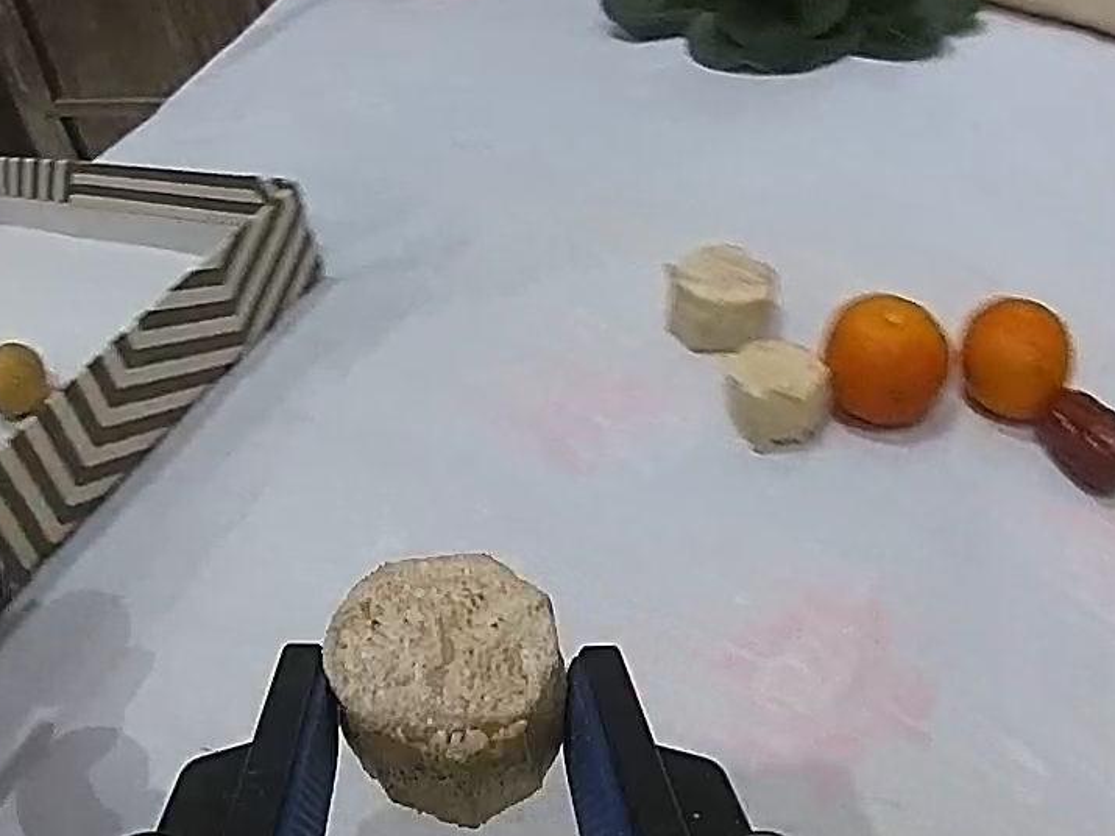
Can you tell whether the pale beige round chunk seen at (x=445, y=704) is broader than 4.8 centimeters? True or false? -> False.
In terms of depth, which comes first from the camera: the red date seen at (x=1092, y=439) or the pale beige round chunk seen at (x=445, y=704)? -> The pale beige round chunk.
